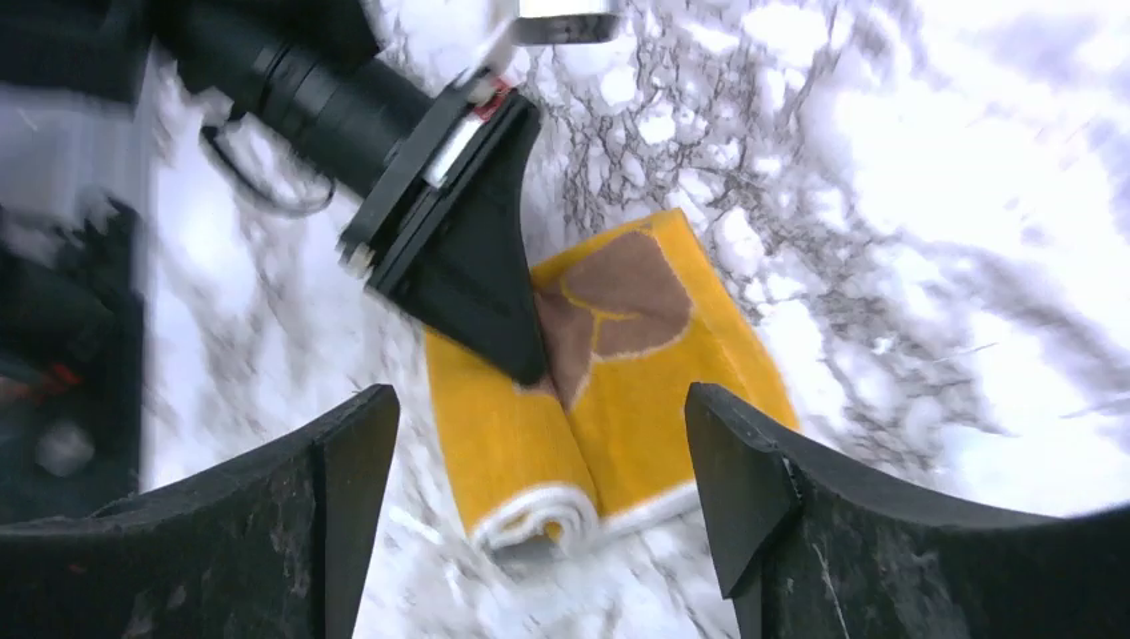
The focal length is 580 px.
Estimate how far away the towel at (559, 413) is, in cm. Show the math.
Actual span ≈ 14.3 cm
Opposite edges: (447, 470), (745, 321)
Span in pixels = √((745 - 447)² + (470 - 321)²) = 333 px
Depth = focal length · actual span / span in pixels = 580 · 14.3 / 333 = 24.9 cm
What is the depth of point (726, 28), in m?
0.351
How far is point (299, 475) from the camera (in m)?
0.093
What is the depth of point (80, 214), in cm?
44.9
